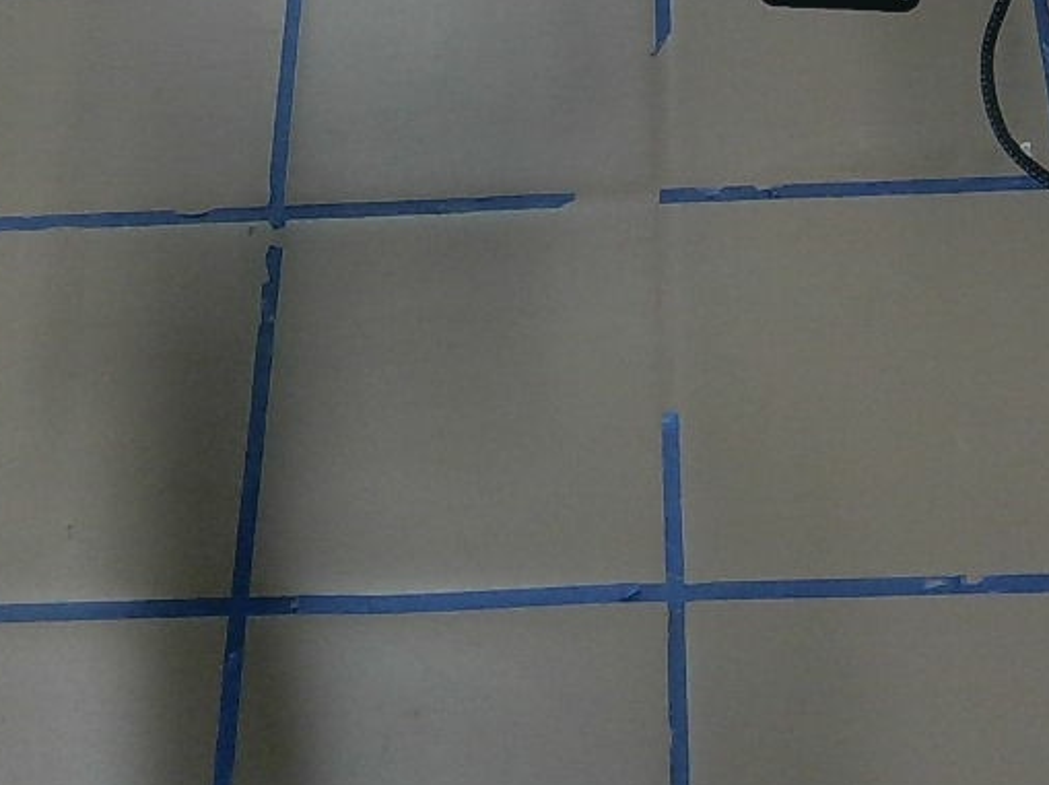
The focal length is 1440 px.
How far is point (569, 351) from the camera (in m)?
0.845
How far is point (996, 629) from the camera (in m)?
0.768
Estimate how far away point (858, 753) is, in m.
0.746
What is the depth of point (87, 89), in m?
0.940
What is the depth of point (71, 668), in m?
0.788
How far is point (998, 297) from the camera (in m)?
0.845
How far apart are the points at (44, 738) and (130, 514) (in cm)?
12.5
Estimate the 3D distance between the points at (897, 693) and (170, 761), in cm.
38.7
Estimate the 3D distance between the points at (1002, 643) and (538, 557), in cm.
25.4
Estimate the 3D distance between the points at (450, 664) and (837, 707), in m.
0.208
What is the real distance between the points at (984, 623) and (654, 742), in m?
0.187
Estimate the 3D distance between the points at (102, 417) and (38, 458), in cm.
4.2
